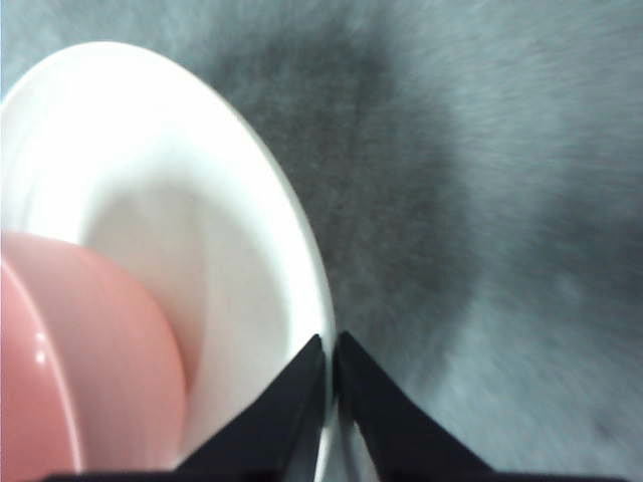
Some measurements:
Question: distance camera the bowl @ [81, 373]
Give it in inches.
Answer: 4.6 inches

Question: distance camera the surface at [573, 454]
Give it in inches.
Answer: 5.0 inches

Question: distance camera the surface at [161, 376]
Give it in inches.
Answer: 5.7 inches

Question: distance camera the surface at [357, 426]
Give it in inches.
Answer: 3.6 inches

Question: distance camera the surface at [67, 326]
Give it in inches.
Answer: 4.7 inches

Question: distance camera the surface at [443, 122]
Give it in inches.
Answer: 6.1 inches

